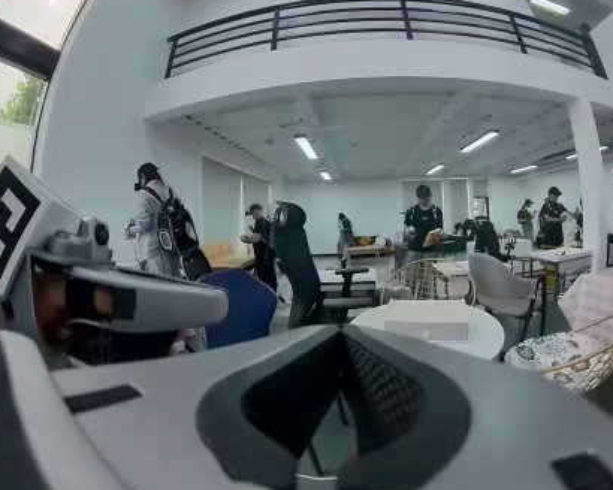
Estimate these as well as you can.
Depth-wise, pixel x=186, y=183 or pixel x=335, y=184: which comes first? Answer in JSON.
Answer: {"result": "pixel x=186, y=183"}
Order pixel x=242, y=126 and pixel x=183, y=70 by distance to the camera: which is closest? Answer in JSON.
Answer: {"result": "pixel x=183, y=70"}
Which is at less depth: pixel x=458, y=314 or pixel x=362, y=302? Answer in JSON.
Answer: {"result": "pixel x=458, y=314"}
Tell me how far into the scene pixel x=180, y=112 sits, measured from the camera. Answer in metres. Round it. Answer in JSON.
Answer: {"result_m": 2.3}
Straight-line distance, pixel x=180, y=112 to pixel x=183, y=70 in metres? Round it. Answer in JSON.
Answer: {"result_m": 0.7}
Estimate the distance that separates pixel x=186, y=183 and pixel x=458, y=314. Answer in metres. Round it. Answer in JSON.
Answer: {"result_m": 3.8}
